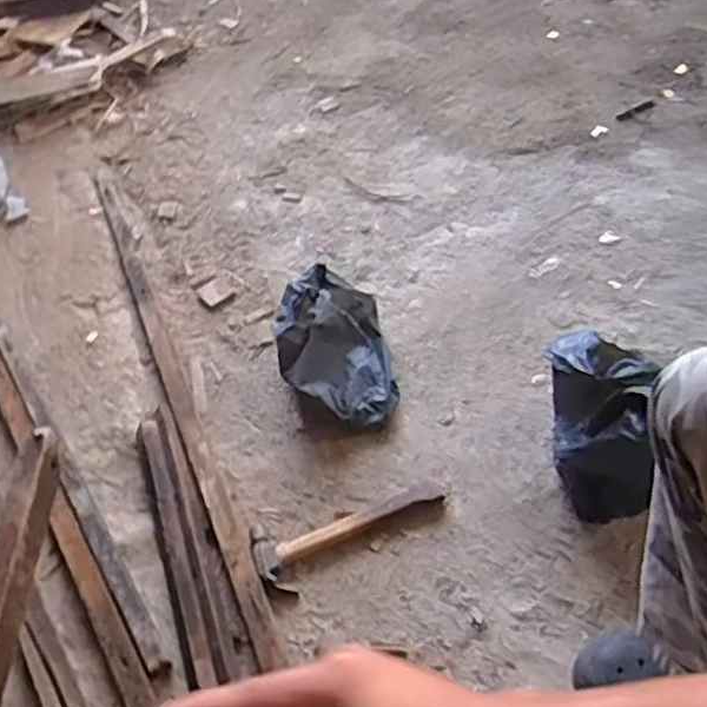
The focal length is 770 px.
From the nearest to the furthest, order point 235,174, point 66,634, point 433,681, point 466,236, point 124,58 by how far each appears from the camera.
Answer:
1. point 433,681
2. point 66,634
3. point 466,236
4. point 235,174
5. point 124,58

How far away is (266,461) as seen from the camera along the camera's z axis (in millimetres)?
1040

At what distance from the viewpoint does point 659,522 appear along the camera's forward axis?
26.55 inches

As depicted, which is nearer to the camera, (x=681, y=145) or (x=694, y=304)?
(x=694, y=304)

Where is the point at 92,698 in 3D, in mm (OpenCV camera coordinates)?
(-283, 373, 834)

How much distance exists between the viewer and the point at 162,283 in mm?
1238

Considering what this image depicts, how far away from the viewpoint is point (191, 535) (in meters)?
0.94

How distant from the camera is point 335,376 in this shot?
1.04 m

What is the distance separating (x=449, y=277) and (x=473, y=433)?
276 mm

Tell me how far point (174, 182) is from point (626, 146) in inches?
31.72

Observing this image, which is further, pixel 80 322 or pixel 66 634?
pixel 80 322

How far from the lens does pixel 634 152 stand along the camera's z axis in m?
1.33

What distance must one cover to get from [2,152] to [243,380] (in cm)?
77.0

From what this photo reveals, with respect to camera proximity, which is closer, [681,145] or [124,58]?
[681,145]

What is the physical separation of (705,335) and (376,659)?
89.8 centimetres

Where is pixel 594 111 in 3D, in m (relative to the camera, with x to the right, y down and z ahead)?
(0.436, -0.440, 1.393)

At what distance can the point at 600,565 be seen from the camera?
916 millimetres

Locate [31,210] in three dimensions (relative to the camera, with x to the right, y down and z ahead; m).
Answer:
(-0.572, -0.254, 1.323)

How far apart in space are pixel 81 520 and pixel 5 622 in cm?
50.7

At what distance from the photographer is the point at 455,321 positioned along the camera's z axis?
114.9cm

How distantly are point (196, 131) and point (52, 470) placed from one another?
108.5 centimetres

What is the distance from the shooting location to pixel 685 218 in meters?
1.22

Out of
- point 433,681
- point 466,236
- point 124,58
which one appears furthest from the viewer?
point 124,58
